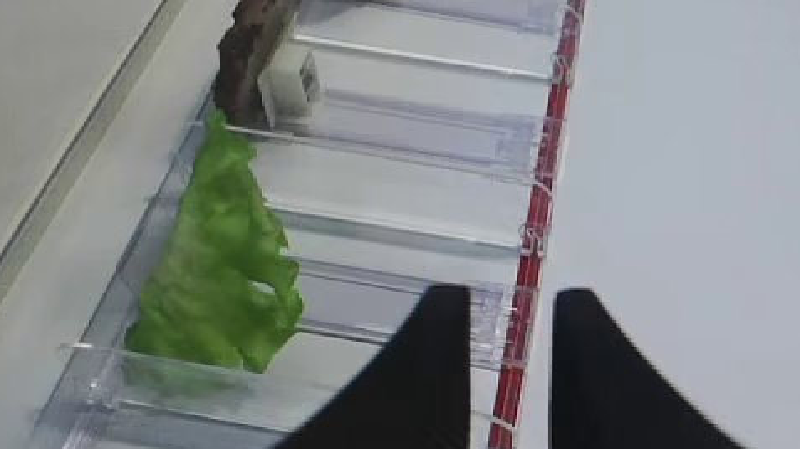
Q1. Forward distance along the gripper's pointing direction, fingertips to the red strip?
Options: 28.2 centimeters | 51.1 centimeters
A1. 28.2 centimeters

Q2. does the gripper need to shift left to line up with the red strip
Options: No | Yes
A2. No

